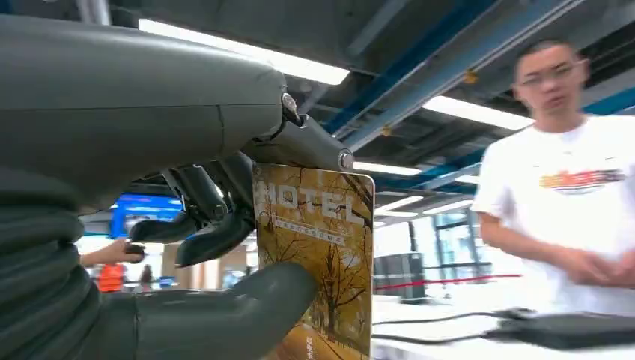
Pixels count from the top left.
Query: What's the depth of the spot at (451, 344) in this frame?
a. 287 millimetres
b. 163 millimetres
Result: a. 287 millimetres
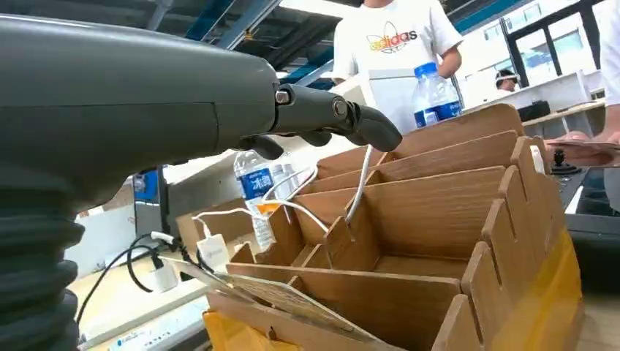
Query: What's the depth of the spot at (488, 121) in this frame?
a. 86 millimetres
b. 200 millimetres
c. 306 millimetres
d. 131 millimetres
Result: b. 200 millimetres
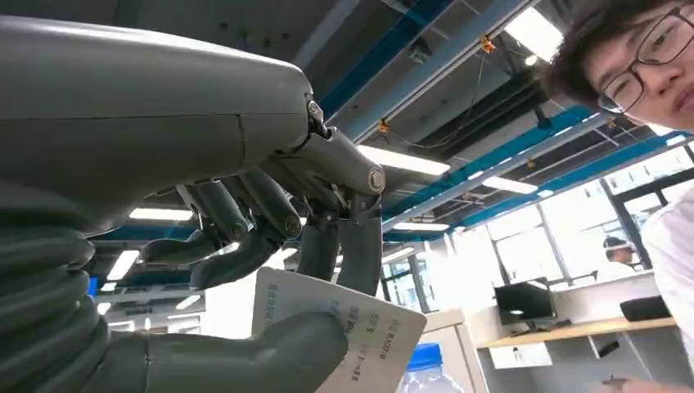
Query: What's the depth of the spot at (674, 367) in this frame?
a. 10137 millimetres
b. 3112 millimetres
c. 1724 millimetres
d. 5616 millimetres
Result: c. 1724 millimetres
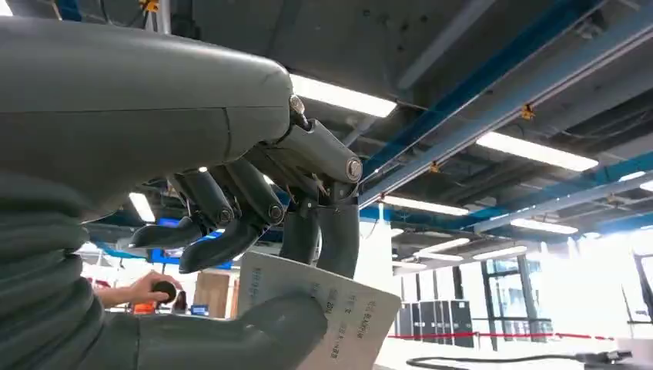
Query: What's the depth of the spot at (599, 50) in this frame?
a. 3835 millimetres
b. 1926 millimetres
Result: b. 1926 millimetres
